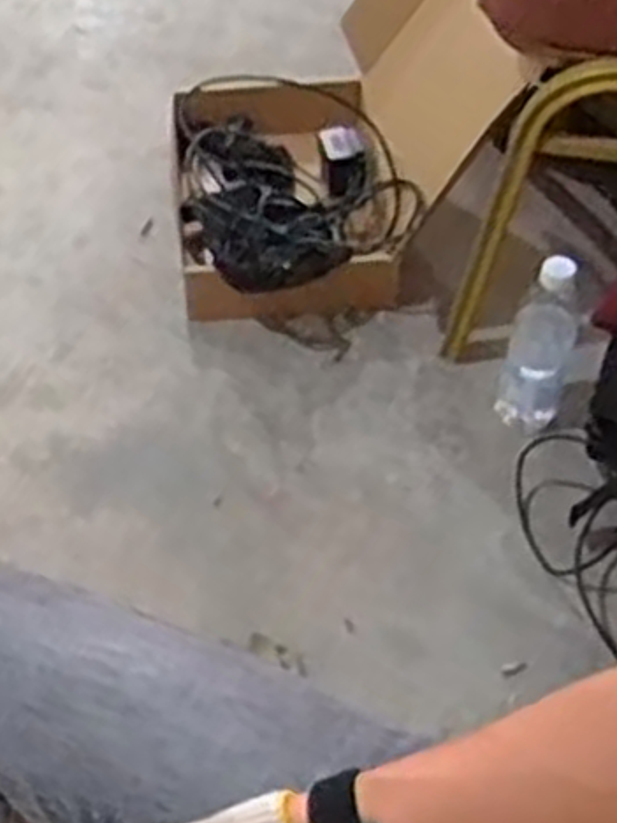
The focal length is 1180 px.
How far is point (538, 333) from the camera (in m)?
1.234
